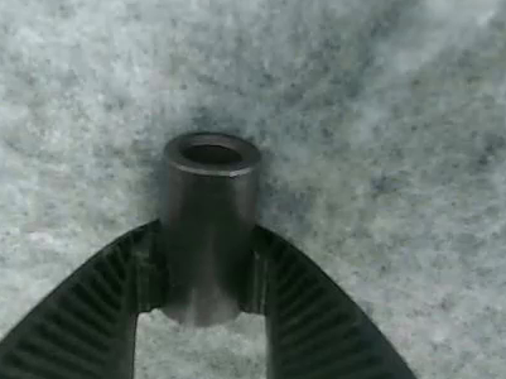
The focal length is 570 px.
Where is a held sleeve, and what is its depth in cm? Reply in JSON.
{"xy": [211, 181], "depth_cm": 9.9}
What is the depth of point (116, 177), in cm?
11.6
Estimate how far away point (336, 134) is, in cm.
11.1
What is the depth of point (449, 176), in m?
0.11
